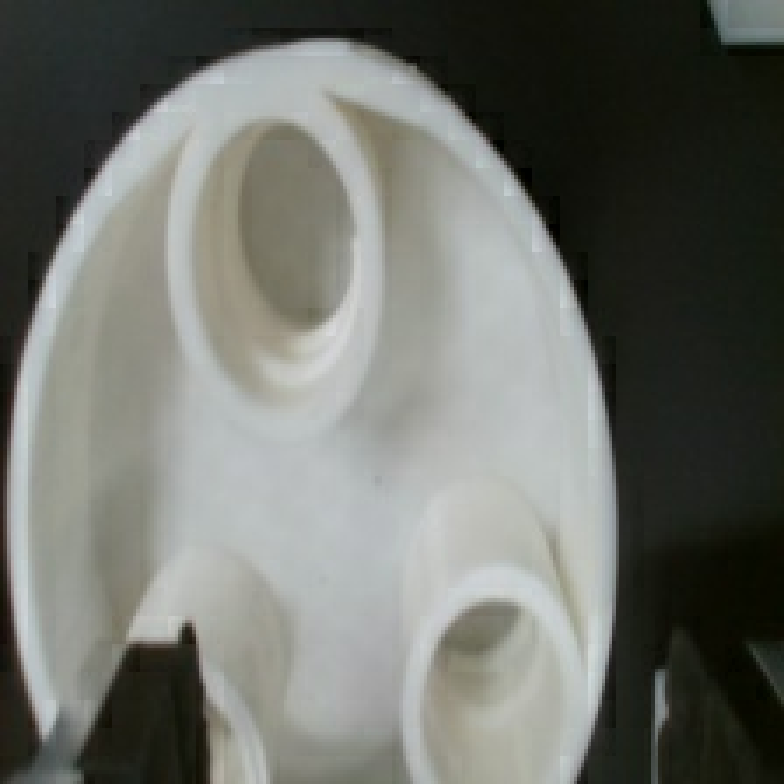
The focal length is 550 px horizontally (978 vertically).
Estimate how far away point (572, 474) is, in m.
0.108
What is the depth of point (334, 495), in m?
0.118
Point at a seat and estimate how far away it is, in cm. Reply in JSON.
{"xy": [351, 456], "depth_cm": 11.6}
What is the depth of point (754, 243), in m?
0.117
